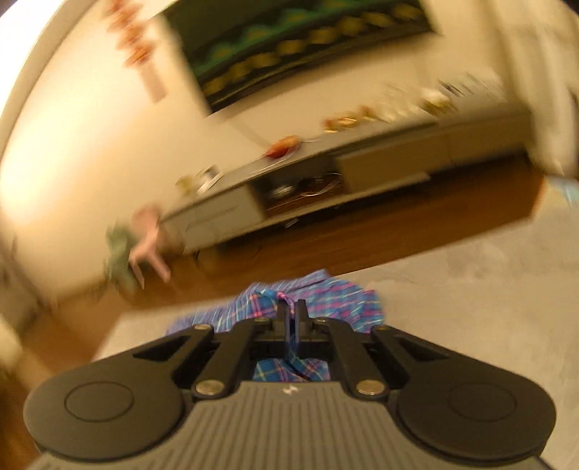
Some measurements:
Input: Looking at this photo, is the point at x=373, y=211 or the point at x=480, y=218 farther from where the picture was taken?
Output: point at x=373, y=211
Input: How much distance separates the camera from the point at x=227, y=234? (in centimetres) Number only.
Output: 160.0
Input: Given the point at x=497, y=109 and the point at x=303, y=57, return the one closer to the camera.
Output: point at x=497, y=109
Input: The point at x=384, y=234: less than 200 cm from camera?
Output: Yes
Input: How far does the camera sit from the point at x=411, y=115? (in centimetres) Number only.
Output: 113.1
